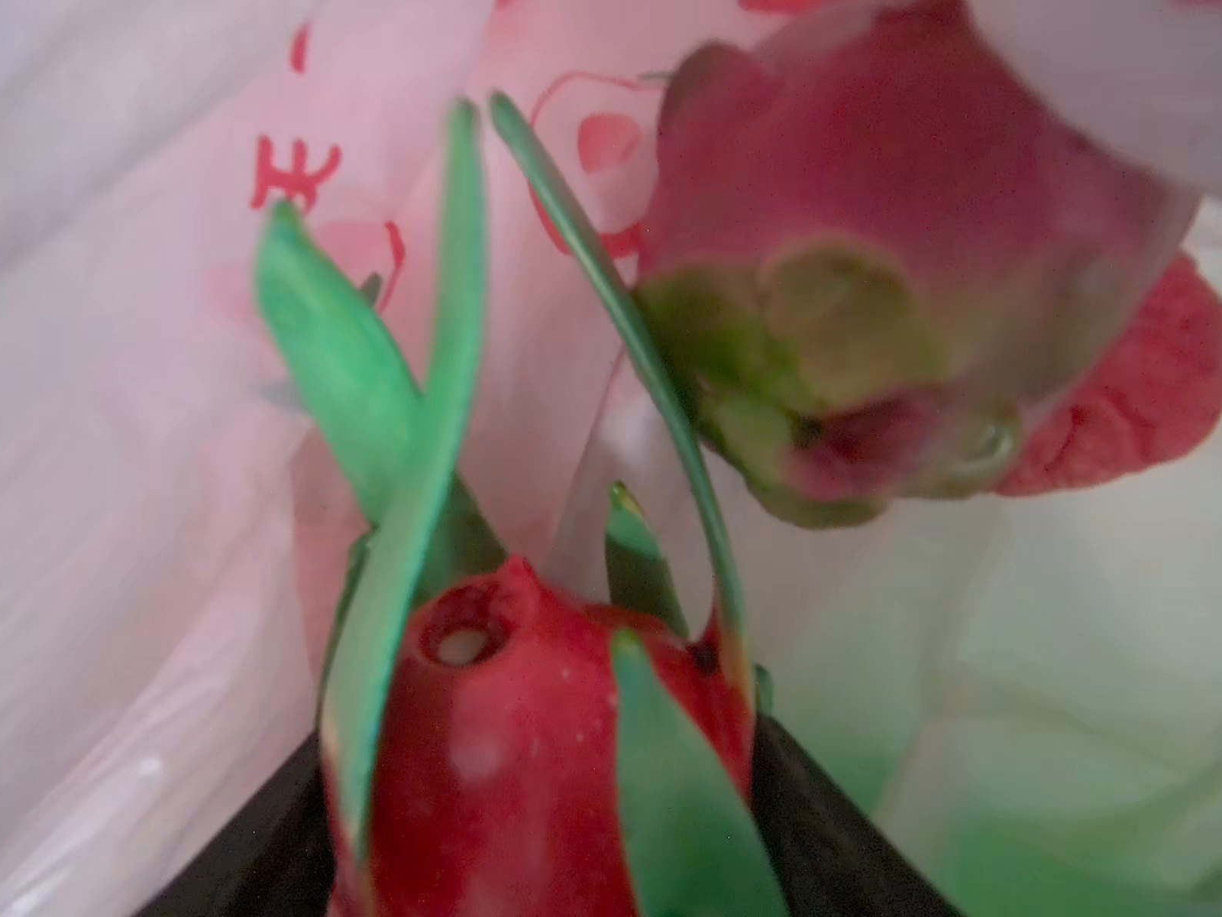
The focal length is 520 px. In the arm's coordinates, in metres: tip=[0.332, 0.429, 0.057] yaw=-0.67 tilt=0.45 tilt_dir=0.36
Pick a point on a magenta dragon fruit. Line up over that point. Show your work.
Magenta dragon fruit: pixel (509, 755)
Where the gripper would land: (544, 744)
Error right in the image ~ -0.010 m
Error up in the image ~ 0.015 m, after correcting for the viewing angle (in raw pixels, the point is below the landing spot)
Image right, in the arm's axes = (cos(yaw), sin(yaw)) = (cos(-0.67), sin(-0.67)) = (0.784, -0.621)
Image up, in the arm's axes = (-sin(yaw), cos(yaw)) = (0.621, 0.784)
Move = error right * image right + error up * image up = -0.010 * (0.784, -0.621) + 0.015 * (0.621, 0.784) = (0.001, 0.018) m
Target = tip + move = (0.332, 0.429) + (0.001, 0.018) = (0.333, 0.447) m
Distance to move = sqrt(0.001**2 + 0.018**2) = 0.018 m
Already lined up (within 0.02 m)? 0.018 < 0.02, so yes
